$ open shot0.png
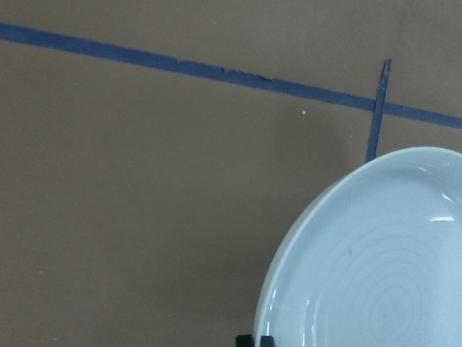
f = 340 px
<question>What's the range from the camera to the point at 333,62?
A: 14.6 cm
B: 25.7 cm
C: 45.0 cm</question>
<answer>B: 25.7 cm</answer>
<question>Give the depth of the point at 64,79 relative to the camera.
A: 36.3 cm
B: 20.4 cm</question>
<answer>B: 20.4 cm</answer>
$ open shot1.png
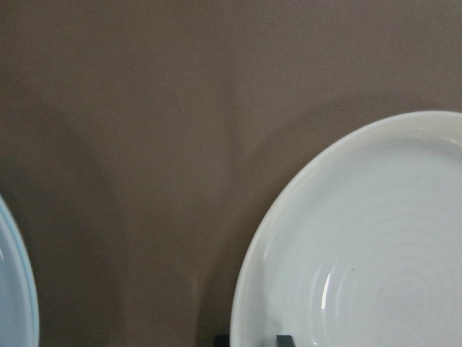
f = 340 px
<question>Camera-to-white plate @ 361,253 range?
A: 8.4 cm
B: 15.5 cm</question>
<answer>B: 15.5 cm</answer>
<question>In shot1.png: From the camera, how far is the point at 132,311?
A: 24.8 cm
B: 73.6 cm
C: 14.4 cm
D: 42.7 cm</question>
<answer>C: 14.4 cm</answer>
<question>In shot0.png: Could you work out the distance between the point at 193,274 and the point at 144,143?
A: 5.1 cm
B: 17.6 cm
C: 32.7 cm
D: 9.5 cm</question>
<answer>D: 9.5 cm</answer>
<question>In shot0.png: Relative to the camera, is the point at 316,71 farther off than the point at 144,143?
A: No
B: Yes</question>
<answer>B: Yes</answer>
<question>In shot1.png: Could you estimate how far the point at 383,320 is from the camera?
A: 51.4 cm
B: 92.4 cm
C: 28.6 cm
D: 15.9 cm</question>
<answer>D: 15.9 cm</answer>
